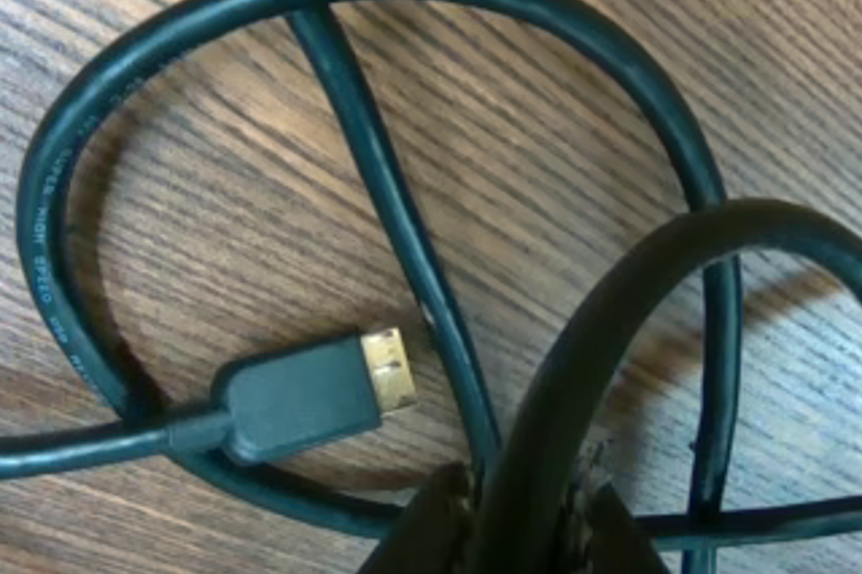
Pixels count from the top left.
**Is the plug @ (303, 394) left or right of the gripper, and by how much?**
Left: 3.2 cm

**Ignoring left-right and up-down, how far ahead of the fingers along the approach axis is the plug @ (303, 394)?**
Around 2.9 cm

